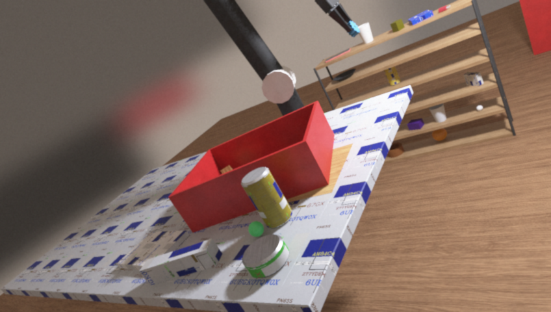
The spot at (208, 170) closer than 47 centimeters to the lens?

nope

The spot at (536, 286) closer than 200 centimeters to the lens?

yep

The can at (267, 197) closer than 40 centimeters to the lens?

nope

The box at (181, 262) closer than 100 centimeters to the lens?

yep

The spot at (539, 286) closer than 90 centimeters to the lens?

nope

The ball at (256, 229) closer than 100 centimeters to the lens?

yep

